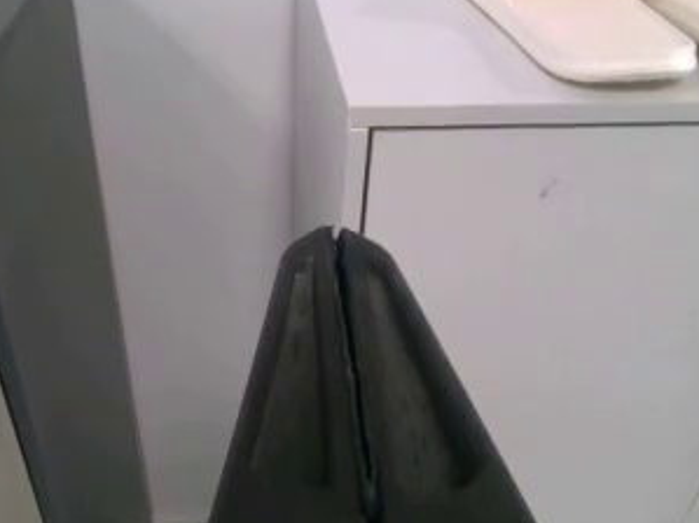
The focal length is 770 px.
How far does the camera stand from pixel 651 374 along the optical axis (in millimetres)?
450

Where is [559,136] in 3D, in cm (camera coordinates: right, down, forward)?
(9.2, -5.5, 35.2)

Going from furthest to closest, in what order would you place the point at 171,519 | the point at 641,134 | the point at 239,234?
the point at 171,519
the point at 239,234
the point at 641,134

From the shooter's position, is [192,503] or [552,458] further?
[192,503]

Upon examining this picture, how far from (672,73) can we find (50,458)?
0.40 metres

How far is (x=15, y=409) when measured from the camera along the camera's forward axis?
40.3 centimetres

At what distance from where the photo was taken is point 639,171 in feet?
1.20

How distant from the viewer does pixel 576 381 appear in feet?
1.47

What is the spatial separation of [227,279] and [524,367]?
1.109 feet

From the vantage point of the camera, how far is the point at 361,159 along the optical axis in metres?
0.35

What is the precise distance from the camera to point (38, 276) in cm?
43.4

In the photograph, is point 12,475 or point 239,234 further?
point 239,234

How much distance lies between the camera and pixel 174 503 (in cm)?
91.5

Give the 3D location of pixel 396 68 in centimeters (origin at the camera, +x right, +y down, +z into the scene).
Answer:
(2.1, -9.2, 37.2)

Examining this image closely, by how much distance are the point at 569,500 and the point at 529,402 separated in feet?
0.35

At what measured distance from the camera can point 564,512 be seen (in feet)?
1.72

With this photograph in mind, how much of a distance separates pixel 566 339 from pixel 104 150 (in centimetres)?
38.7

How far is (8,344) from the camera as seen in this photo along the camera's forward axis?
37.7cm

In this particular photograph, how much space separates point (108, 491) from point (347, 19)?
1.418 ft

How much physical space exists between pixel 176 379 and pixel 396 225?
471mm

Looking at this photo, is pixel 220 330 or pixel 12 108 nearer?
pixel 12 108

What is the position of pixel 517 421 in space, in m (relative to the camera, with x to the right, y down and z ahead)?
(0.098, 0.095, 0.460)

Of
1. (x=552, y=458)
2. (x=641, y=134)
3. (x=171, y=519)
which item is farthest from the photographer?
(x=171, y=519)
